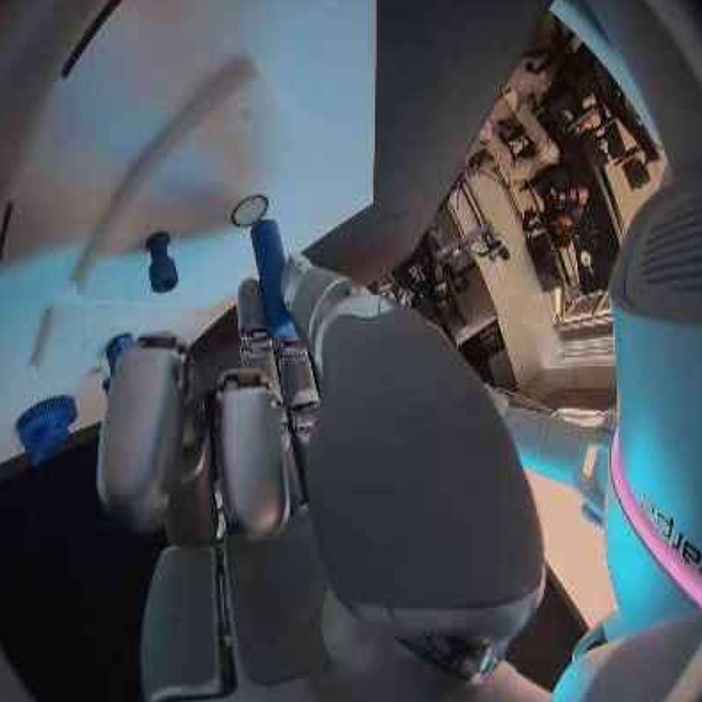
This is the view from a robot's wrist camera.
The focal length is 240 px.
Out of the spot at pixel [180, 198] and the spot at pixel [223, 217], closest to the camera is the spot at pixel [180, 198].
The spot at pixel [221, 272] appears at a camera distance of 153 mm.
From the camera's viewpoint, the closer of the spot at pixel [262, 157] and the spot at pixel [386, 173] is the spot at pixel [262, 157].
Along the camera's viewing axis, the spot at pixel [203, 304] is 176 mm out.
